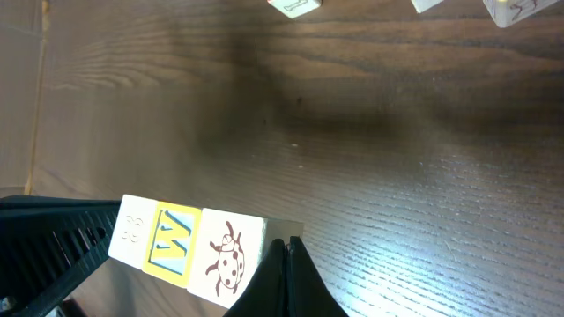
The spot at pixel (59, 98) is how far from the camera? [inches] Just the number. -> 24.2
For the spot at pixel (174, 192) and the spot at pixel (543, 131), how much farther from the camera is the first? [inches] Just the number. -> 7.5
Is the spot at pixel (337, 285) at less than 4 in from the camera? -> no
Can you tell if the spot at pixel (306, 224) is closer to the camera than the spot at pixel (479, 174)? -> no
